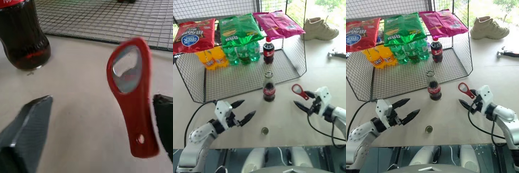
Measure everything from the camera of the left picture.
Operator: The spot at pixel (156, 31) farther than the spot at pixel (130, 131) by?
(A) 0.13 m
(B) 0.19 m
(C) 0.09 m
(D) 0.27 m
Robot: (A)
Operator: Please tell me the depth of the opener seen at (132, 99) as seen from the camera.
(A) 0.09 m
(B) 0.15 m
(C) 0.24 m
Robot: (A)
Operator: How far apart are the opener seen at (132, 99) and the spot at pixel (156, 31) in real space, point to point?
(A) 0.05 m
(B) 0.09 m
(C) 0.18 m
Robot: (C)
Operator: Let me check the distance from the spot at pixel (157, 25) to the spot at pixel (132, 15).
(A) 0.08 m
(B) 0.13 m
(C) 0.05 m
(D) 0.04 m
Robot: (C)
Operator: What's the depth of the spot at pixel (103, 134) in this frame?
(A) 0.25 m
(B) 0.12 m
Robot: (B)
